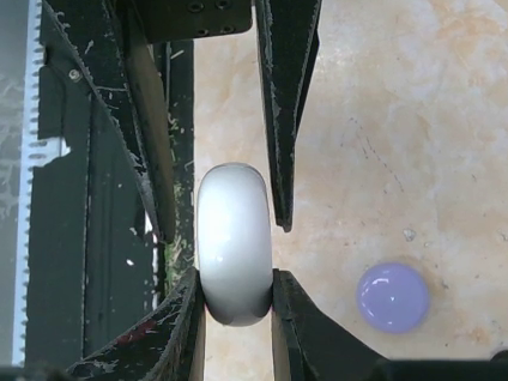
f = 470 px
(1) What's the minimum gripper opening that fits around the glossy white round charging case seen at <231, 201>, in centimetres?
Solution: approximately 2.0 centimetres
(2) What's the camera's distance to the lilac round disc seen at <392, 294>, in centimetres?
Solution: approximately 32.2 centimetres
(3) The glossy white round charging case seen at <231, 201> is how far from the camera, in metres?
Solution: approximately 0.127 metres
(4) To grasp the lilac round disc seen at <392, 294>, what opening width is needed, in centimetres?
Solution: approximately 4.9 centimetres
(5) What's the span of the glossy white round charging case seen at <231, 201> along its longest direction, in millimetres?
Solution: approximately 45 millimetres
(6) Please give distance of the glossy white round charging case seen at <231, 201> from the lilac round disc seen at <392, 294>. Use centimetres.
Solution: approximately 22.6 centimetres
